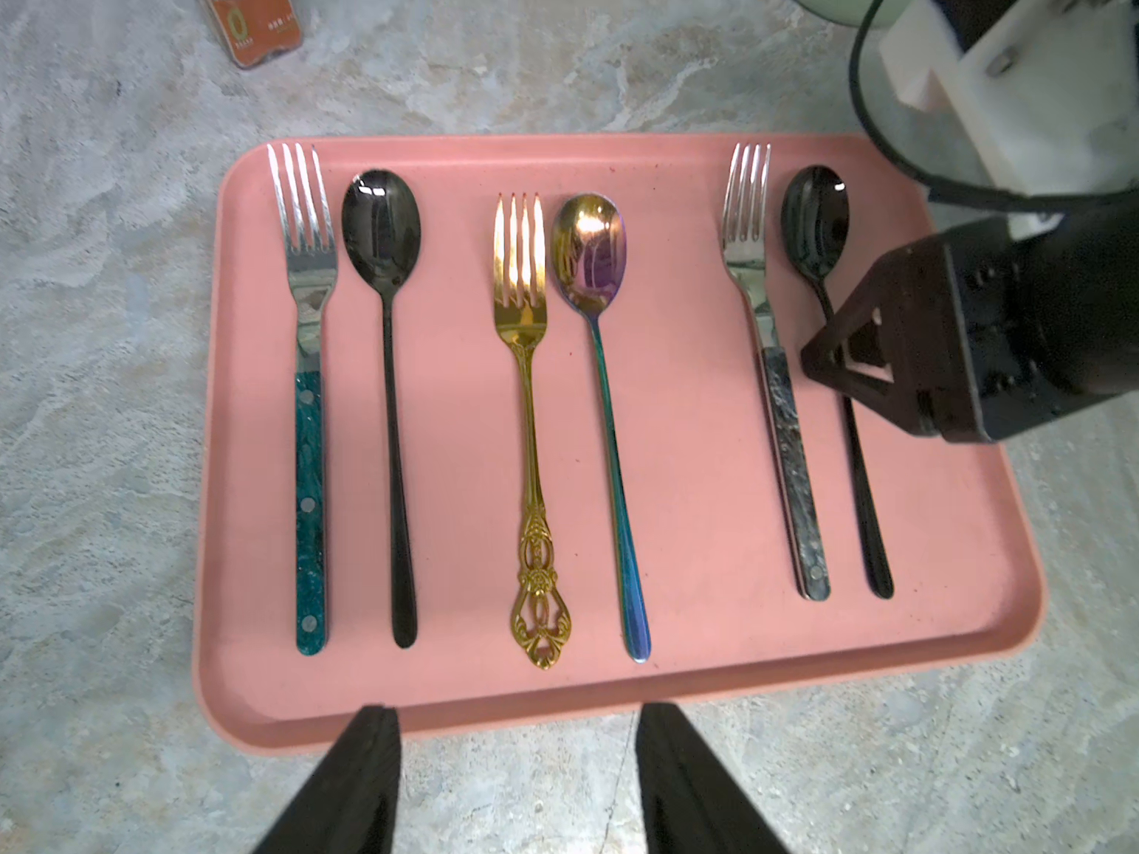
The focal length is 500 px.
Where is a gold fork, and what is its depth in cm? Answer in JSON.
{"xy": [520, 286], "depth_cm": 25.1}
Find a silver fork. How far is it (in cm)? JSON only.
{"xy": [745, 193], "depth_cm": 28.4}
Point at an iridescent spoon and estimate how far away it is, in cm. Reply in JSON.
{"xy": [588, 233], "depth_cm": 24.1}
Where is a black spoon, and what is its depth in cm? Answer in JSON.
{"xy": [815, 200], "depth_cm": 26.5}
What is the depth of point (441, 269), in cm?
25.6
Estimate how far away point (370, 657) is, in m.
0.21
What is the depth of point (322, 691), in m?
0.20
